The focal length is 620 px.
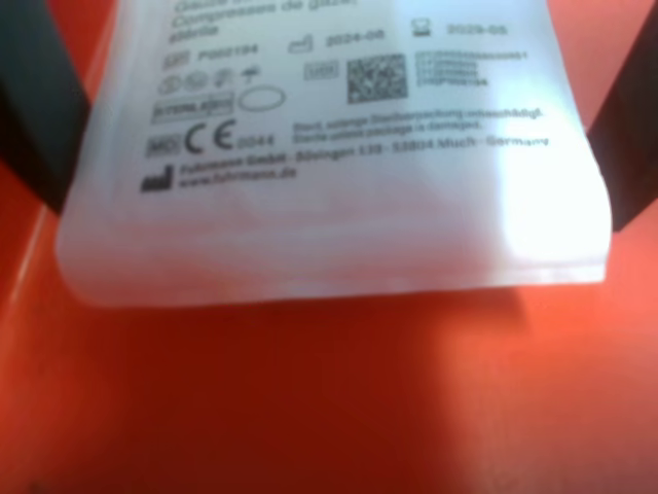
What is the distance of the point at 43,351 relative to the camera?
0.10 m

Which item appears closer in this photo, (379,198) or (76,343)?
(379,198)

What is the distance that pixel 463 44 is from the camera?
0.293ft

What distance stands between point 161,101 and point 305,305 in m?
0.04

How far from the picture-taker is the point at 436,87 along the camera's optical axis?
0.09 metres

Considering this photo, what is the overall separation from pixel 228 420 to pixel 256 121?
4.3 centimetres

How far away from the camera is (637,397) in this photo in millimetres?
90

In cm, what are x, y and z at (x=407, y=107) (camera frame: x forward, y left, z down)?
(8.4, -1.0, -1.8)

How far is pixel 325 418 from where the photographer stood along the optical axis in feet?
0.30

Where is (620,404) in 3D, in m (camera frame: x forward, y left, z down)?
(0.089, -0.041, 0.023)

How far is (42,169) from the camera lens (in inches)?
3.45

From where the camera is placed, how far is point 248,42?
95mm

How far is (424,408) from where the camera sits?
91mm

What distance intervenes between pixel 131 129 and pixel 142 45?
17mm

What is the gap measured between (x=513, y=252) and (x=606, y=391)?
0.100 ft

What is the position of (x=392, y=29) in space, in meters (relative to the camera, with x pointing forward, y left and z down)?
(0.092, -0.009, -0.031)

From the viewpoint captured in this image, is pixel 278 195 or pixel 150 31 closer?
pixel 278 195

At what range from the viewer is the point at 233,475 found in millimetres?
87

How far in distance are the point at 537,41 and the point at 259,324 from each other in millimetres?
59

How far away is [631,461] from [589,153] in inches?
1.64
